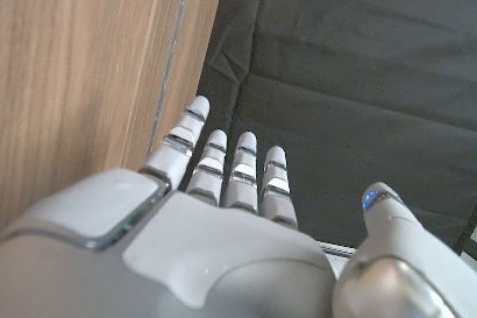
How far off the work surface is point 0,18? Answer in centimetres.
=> 0.0
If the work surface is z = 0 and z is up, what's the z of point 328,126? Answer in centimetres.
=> 33.6
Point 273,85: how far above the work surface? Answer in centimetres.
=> 16.9
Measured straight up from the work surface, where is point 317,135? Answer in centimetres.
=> 31.5
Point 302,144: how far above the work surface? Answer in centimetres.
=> 28.6
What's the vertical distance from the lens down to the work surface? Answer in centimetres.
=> 10.8
